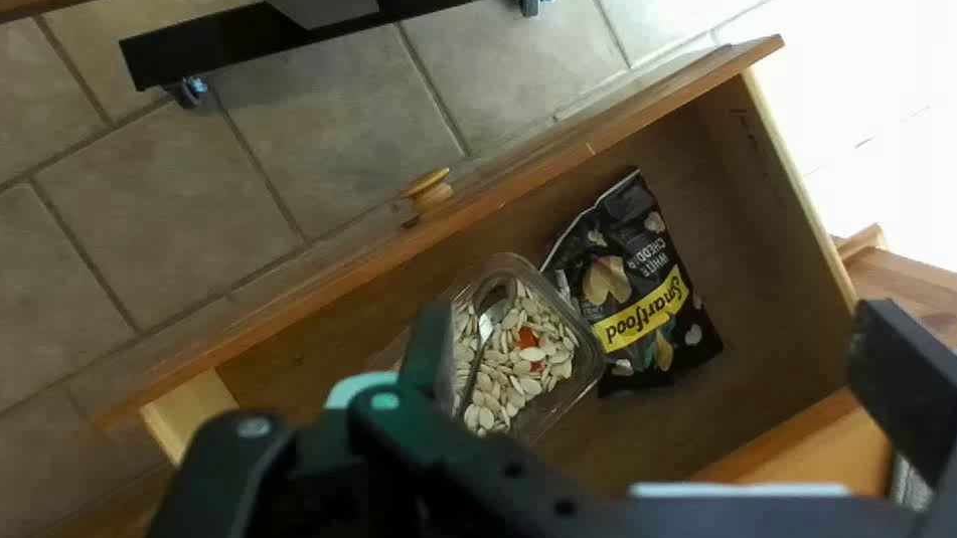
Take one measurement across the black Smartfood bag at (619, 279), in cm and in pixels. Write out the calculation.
True size ≈ 15.8 cm
Endpoints: (587, 210), (668, 382)
Size in pixels = √((668 - 587)² + (382 - 210)²) = 190 px
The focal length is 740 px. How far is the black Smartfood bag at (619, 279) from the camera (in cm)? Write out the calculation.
Distance from the camera = focal length × true size / size in pixels = 740 × 15.8 / 190 = 61.5 cm
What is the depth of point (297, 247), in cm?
122.7
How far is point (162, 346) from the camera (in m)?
1.258
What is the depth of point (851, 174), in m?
1.314
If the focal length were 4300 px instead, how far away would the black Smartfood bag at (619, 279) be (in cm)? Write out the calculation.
Distance from the camera = focal length × true size / size in pixels = 4300 × 15.8 / 190 = 357.6 cm
